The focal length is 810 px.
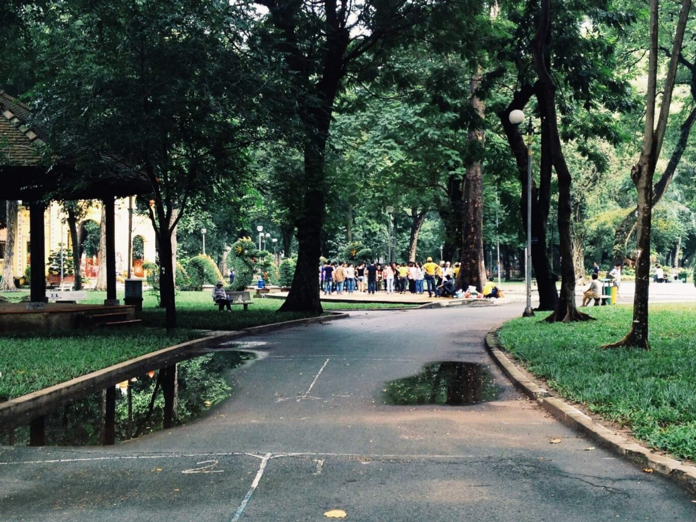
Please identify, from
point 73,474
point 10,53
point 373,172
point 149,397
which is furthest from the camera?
point 373,172

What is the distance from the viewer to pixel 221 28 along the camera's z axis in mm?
16022

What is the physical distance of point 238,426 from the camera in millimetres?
8276

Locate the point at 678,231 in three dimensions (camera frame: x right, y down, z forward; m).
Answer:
(29.63, -2.63, 71.10)

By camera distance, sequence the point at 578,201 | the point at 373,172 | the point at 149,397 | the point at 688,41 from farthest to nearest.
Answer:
the point at 578,201 > the point at 373,172 > the point at 688,41 > the point at 149,397

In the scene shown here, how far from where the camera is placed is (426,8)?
22487mm

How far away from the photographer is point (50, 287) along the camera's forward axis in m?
43.6

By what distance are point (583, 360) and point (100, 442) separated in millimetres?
7187

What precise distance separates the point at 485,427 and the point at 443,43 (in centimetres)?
1716

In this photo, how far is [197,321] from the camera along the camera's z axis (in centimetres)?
2140

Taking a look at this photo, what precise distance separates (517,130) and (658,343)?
388 inches

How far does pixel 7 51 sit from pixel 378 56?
11147 mm

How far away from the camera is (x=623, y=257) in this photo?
2348 inches

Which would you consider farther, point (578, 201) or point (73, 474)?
point (578, 201)

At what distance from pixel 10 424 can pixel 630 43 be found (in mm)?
24138

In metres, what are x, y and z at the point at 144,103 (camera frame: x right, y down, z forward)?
(-4.02, -3.11, 16.30)

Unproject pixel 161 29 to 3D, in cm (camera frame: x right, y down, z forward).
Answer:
(-345, -430, 1537)

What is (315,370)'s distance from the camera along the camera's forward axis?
41.3 feet

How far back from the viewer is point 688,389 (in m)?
8.78

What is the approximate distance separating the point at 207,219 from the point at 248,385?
4141cm

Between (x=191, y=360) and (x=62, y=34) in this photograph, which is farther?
(x=62, y=34)

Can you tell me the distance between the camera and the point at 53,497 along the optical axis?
18.9ft

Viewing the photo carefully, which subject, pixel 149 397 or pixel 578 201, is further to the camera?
pixel 578 201
